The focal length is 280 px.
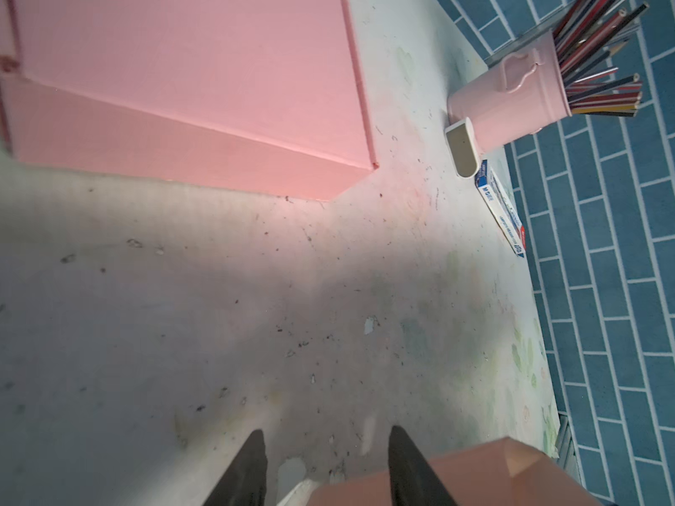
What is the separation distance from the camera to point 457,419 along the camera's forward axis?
0.27m

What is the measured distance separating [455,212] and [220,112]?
32.2cm

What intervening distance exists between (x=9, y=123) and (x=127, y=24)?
0.04 m

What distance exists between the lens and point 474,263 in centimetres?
38.2

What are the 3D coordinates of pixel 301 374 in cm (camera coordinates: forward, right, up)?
(15.6, -2.1, -6.5)

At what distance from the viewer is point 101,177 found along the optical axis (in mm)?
110

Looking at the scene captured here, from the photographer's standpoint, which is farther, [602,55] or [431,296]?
[602,55]

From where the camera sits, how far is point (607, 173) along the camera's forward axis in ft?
1.90

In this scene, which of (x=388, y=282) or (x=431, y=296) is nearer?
(x=388, y=282)

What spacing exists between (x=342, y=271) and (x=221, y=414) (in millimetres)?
109

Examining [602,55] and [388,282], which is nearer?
[388,282]

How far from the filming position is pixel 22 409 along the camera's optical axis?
0.08m

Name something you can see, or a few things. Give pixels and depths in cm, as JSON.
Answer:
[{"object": "folded pink box", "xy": [194, 87], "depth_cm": 10.0}]

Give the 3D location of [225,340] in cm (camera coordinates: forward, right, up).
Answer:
(13.0, -5.4, -3.9)

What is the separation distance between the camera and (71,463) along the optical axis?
0.09 meters

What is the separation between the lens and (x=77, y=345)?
93mm

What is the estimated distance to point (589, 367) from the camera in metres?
0.59

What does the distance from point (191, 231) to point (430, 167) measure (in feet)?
0.93
